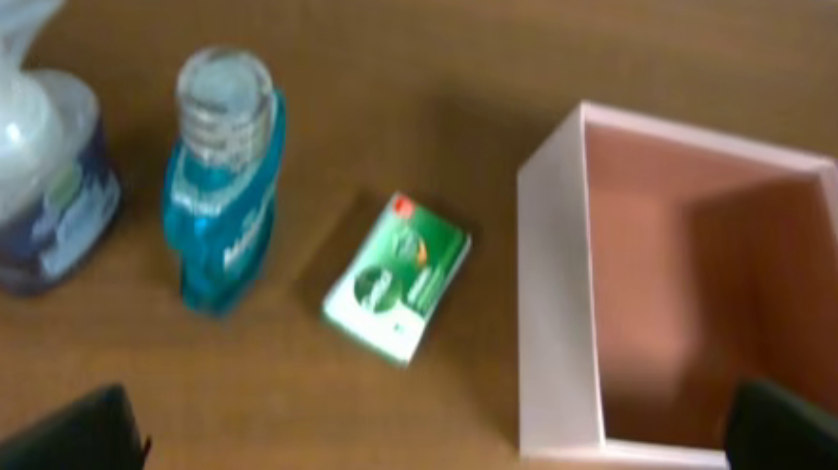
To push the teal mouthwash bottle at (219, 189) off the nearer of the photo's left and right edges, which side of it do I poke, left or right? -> right
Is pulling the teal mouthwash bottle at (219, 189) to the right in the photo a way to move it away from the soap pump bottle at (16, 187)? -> yes
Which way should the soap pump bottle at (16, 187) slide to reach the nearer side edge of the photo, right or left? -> left
